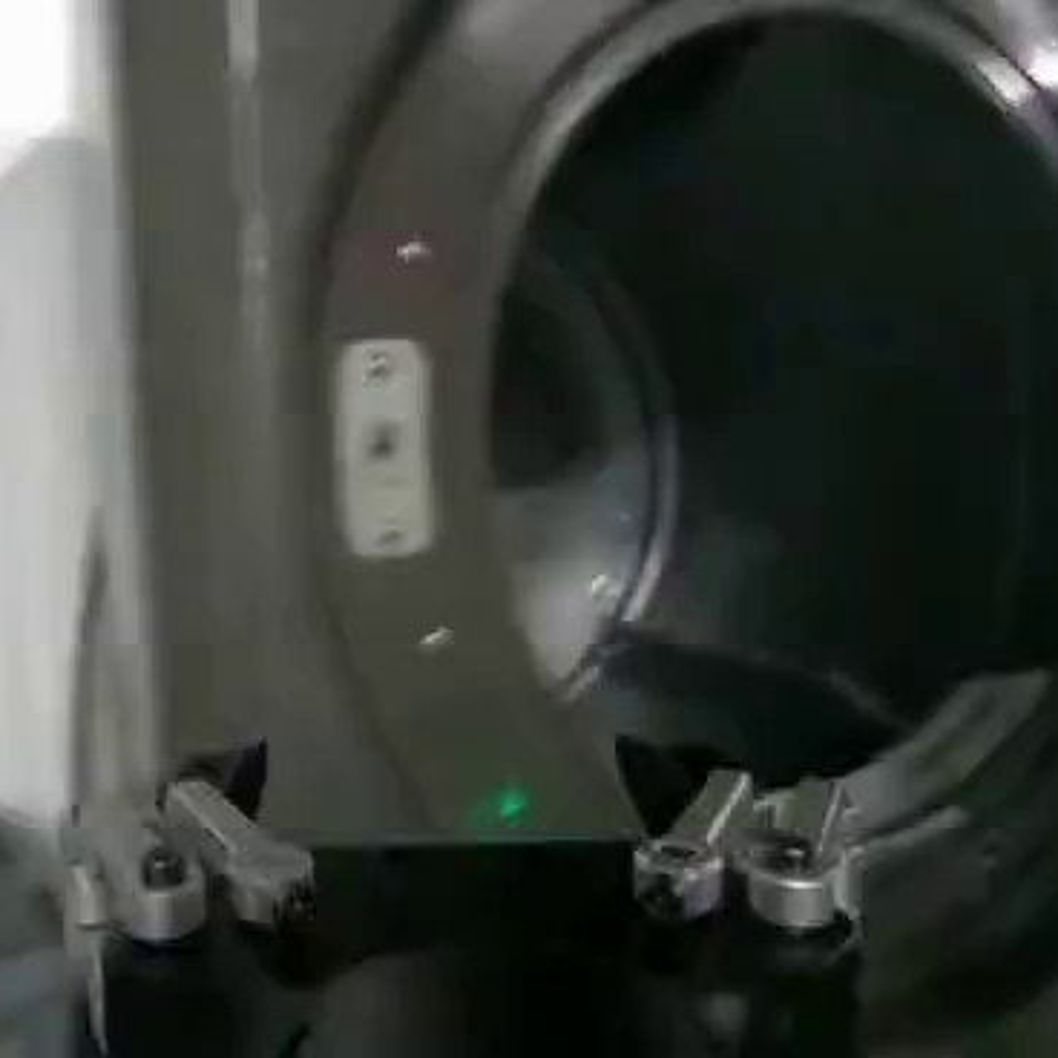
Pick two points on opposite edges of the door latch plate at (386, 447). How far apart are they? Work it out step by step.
Real size ≈ 8.3 cm
Edge pixels: (379, 340), (387, 556)
Apparent size = √((387 - 379)² + (556 - 340)²) = 216 px
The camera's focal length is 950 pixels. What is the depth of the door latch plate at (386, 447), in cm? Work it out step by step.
Depth = focal length × real size / apparent size = 950 × 8.3 / 216 = 36.5 cm
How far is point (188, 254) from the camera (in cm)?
35.3
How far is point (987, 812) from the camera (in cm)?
52.5
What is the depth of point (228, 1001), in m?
0.122
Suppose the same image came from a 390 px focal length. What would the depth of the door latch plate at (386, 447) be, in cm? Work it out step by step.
Depth = focal length × real size / apparent size = 390 × 8.3 / 216 = 15.0 cm
